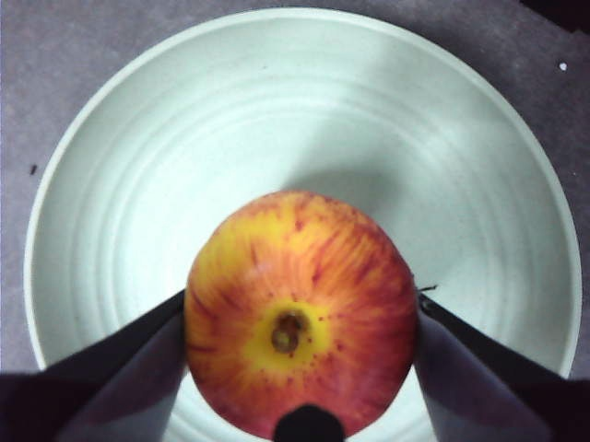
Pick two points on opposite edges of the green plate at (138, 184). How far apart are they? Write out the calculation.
Actual size ≈ 18.4 cm
Edges: (42, 185), (563, 193)
Size in pixels = √((563 − 42)² + (193 − 185)²) = 521 px
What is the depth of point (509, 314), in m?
0.16
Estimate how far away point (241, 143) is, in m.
0.17
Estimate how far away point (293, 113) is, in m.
0.16
